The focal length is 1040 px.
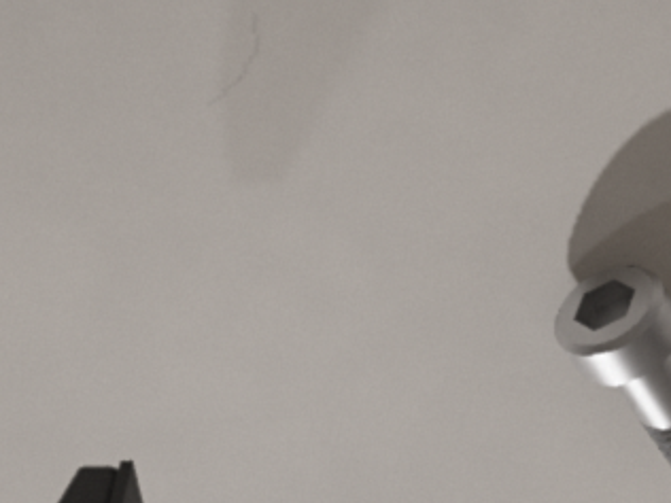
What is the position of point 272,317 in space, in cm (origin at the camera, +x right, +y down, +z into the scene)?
(-1.0, 1.1, 17.3)

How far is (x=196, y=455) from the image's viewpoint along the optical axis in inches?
7.60

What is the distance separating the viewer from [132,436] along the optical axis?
190mm

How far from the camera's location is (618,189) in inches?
6.19

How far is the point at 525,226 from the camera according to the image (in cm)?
16.2

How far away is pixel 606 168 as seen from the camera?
0.15 metres

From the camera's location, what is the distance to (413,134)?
15.3 cm

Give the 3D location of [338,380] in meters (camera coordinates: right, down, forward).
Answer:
(0.001, 0.023, 0.182)

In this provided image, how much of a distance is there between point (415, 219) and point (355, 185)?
0.037ft

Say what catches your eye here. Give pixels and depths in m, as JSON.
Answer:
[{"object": "bolt", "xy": [640, 355], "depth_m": 0.153}]

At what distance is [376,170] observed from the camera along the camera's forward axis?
15.6 cm

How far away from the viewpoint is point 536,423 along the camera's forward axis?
0.19 meters

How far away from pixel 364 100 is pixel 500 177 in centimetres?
2.4
